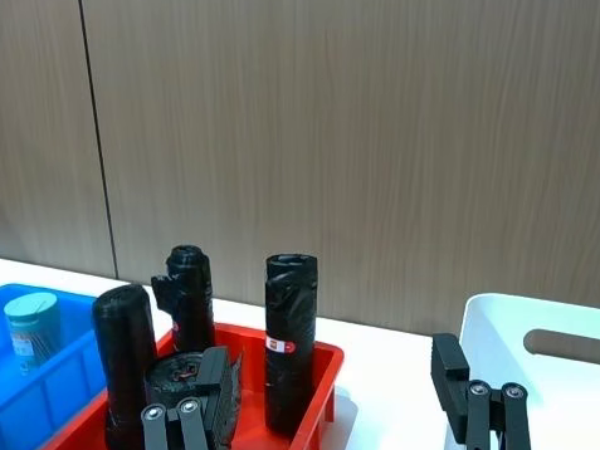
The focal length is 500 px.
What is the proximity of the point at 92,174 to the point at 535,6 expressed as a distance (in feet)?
1.950

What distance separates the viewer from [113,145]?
2.233 ft

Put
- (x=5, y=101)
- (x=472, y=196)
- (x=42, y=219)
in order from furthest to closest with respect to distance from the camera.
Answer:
(x=42, y=219) → (x=5, y=101) → (x=472, y=196)

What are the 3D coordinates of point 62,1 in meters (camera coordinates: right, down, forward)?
(-0.305, -0.287, 0.629)

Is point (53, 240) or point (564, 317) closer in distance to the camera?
point (564, 317)

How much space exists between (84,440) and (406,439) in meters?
0.275

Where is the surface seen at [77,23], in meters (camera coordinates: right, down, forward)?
(-0.287, -0.261, 0.634)

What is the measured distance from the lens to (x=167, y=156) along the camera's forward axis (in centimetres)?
65.7

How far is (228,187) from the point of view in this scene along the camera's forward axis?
2.107ft

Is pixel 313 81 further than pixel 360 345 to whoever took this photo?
No

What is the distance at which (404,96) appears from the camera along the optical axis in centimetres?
52.6

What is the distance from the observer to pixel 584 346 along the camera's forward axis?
1.792ft

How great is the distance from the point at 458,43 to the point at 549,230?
22.2cm

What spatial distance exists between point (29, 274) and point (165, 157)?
31.3cm

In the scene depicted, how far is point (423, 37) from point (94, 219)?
20.58 inches

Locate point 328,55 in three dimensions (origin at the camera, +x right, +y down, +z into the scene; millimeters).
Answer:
(32, -188, 540)

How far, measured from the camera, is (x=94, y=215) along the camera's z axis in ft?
2.407

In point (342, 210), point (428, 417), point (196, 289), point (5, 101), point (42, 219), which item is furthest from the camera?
point (42, 219)

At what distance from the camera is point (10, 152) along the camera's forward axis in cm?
74.4

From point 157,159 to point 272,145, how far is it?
0.168m

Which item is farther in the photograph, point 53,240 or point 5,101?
point 53,240

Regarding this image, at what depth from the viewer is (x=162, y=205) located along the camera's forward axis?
687 mm

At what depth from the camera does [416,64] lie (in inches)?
20.09
